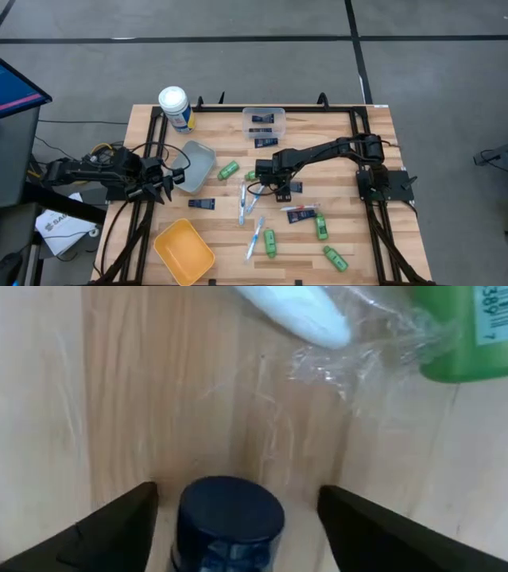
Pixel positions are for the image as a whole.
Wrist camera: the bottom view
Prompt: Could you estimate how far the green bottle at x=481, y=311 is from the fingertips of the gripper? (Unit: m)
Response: ~0.074 m

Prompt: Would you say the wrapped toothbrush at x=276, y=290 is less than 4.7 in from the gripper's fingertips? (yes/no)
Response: Yes

